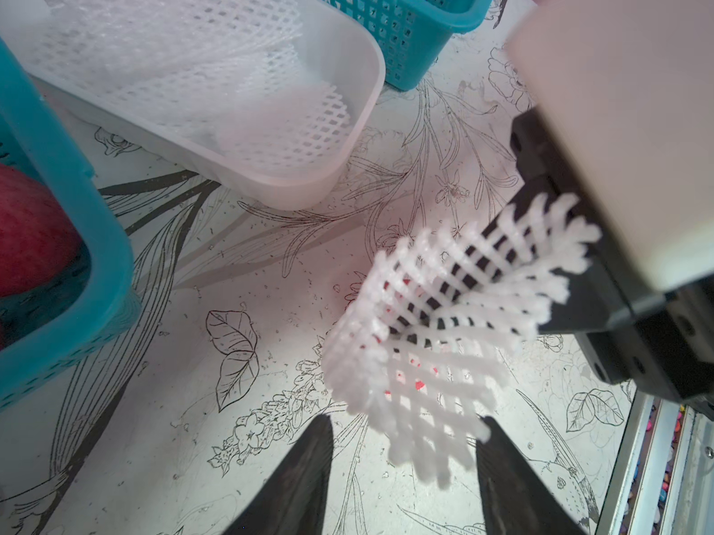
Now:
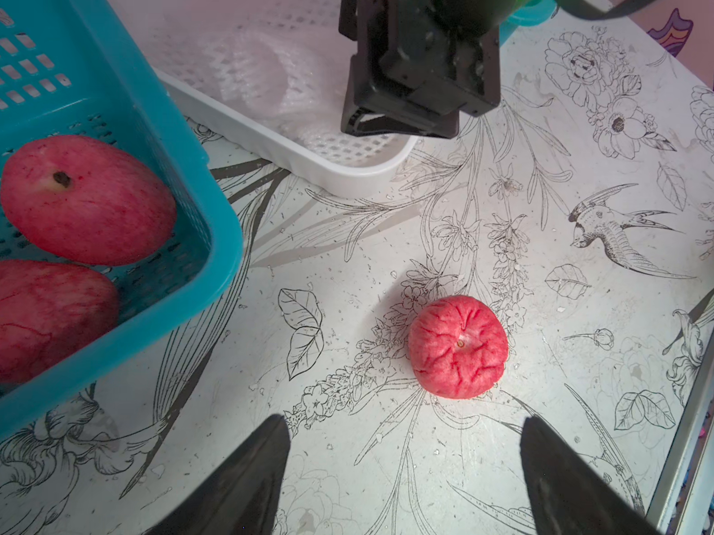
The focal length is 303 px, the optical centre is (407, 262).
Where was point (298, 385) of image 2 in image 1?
[229, 417]
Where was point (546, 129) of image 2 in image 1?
[491, 136]
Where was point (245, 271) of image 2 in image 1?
[167, 293]
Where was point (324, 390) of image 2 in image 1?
[259, 419]
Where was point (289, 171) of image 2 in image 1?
[219, 183]
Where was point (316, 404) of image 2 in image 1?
[251, 435]
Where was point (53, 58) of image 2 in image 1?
out of view
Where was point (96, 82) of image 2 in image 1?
out of view
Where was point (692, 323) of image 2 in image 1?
hidden
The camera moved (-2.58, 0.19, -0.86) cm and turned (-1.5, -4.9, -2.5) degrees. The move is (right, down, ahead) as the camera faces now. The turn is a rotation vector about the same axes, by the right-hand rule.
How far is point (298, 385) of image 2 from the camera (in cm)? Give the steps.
Same point in image 1: (229, 417)
Lens distortion: small, but non-square pixels can throw off triangulation
Depth by eye ≈ 22.9 cm
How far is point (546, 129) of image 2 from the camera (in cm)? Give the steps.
Same point in image 1: (491, 136)
Lens distortion: small, but non-square pixels can throw off triangulation
Depth by eye ≈ 34.0 cm
